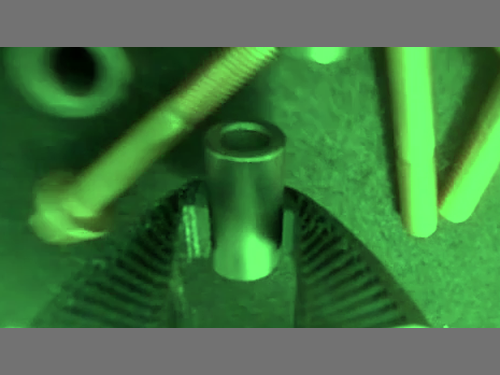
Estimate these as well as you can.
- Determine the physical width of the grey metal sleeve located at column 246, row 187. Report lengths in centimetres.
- Something like 1.8 cm.
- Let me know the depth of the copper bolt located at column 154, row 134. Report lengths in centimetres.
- Approximately 12.6 cm.
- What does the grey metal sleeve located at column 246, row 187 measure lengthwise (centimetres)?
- It's 4.0 cm long.
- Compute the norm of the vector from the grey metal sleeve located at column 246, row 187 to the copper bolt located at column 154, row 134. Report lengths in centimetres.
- approx 3.0 cm
